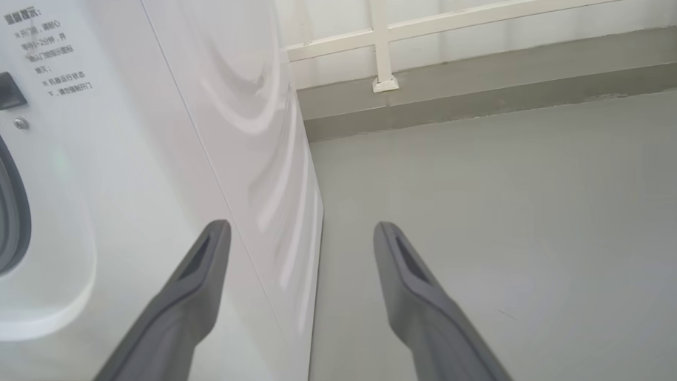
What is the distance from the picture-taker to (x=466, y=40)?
117.3cm

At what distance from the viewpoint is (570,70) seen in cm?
99.6

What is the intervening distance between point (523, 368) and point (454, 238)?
9.71 inches

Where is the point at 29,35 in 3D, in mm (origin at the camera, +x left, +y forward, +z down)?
(157, 167, -80)

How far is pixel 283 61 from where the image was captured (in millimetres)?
563

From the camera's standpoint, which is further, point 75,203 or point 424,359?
point 75,203

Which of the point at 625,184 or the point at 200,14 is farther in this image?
the point at 625,184

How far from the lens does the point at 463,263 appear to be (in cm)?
63.2

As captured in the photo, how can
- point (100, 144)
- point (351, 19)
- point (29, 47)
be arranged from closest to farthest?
1. point (29, 47)
2. point (100, 144)
3. point (351, 19)

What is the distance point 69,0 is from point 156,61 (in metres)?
0.058

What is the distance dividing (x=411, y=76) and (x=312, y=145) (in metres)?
0.376

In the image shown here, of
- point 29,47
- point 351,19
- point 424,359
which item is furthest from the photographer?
point 351,19

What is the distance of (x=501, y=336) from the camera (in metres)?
0.518

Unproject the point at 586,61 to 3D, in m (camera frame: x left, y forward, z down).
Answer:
(-0.633, 1.022, -0.331)

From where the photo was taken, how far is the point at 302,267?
52.9 centimetres

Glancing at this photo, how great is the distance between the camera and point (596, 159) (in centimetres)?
79.3

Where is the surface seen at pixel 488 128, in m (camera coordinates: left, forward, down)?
(-0.367, 0.967, -0.154)

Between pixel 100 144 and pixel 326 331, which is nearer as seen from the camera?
pixel 100 144

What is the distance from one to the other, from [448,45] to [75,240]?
3.818 feet

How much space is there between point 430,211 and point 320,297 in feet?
0.940

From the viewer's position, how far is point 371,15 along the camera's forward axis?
1014mm

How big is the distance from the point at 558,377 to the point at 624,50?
3.133 ft

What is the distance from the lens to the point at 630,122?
0.879m
